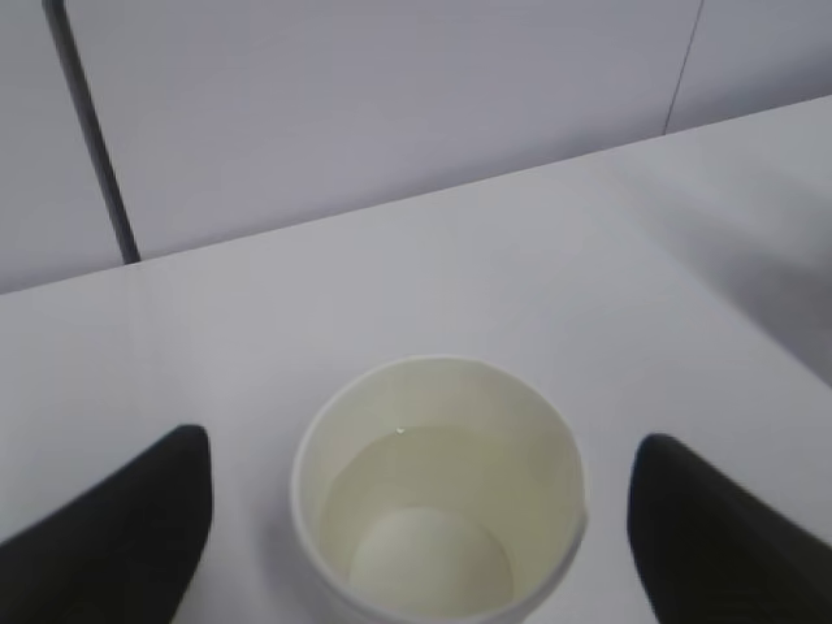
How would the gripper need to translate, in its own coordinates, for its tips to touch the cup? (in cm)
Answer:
1 cm right; 8 cm down; 9 cm forward
